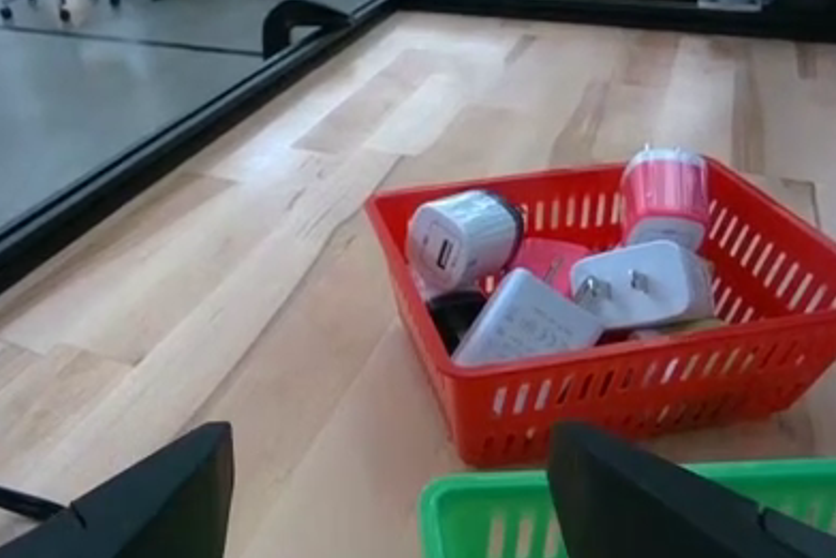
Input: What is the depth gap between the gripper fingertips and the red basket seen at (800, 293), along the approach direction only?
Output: 14.3 cm
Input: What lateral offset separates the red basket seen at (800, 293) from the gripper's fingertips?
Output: Right: 16.0 cm
